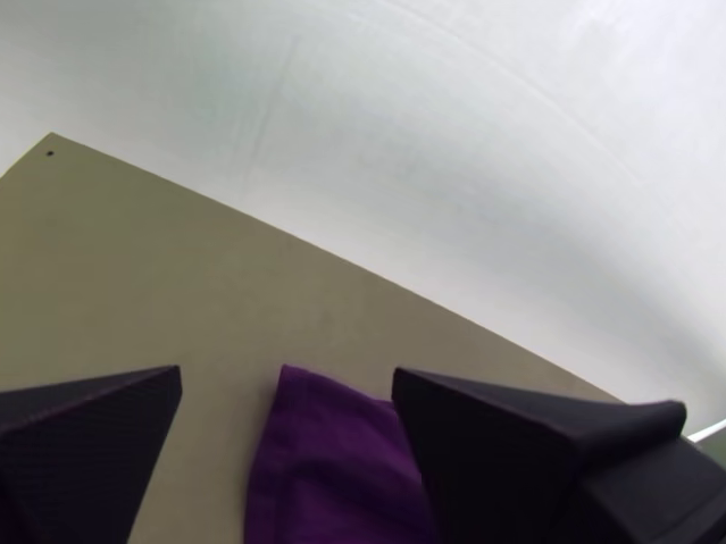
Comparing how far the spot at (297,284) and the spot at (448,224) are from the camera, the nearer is the spot at (297,284).
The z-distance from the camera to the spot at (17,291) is 7.5 inches.
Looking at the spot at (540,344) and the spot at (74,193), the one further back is the spot at (540,344).
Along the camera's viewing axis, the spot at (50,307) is 7.8 inches out.
